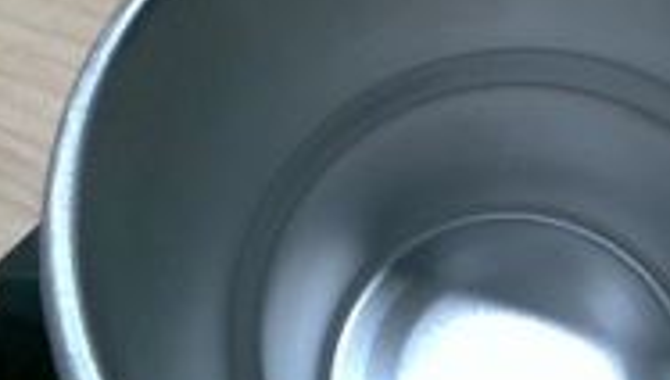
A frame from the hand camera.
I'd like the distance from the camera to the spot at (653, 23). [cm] That's 8.0 cm.
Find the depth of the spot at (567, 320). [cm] It's roughly 10.9 cm from the lens.
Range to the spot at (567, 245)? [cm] Estimated at 11.3 cm.
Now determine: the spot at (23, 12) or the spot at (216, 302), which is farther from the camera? The spot at (23, 12) is deeper.
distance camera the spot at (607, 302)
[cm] About 10.8 cm.
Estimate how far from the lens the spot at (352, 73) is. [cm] It's roughly 8.9 cm from the lens.
